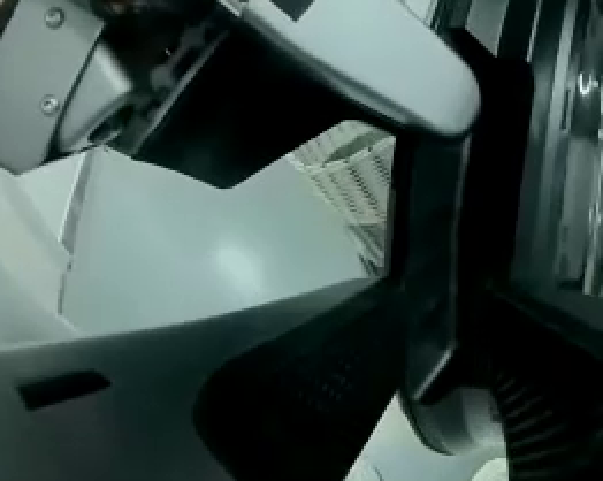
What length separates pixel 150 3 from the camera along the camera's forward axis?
90 mm

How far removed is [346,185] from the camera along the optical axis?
1.874ft

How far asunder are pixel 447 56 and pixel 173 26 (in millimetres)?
86

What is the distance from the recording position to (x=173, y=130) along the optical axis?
12.4 cm

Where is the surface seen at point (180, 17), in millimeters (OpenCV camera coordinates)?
(-40, -60, 93)

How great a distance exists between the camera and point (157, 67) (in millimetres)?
106

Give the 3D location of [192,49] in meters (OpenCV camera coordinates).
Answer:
(-0.037, -0.054, 0.100)

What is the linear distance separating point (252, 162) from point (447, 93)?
0.259ft

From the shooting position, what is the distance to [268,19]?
0.08 metres

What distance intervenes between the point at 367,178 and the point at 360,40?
48.2 centimetres

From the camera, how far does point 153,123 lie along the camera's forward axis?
0.396 feet

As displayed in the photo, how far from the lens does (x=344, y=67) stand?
85 millimetres

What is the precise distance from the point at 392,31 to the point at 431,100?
2.4 centimetres

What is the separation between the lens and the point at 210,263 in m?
1.47

